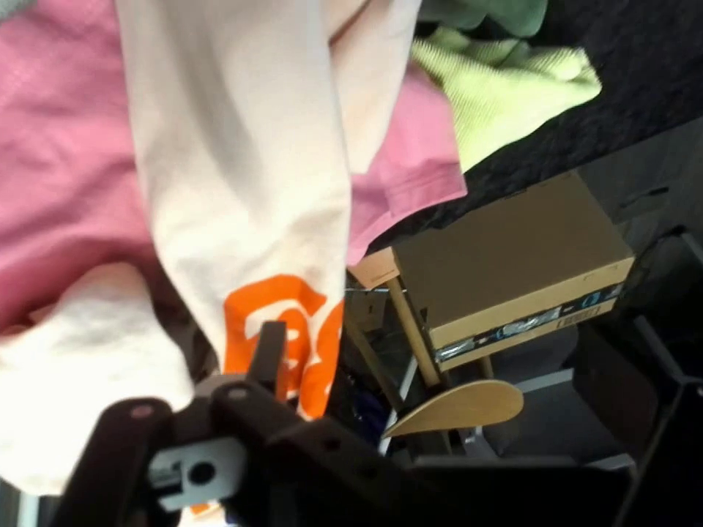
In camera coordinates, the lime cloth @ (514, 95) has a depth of three hundred four millimetres.
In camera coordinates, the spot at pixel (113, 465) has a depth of ninety millimetres.
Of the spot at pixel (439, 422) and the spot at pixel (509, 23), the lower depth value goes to the spot at pixel (509, 23).
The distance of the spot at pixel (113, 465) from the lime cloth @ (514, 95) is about two hundred eighty-one millimetres.
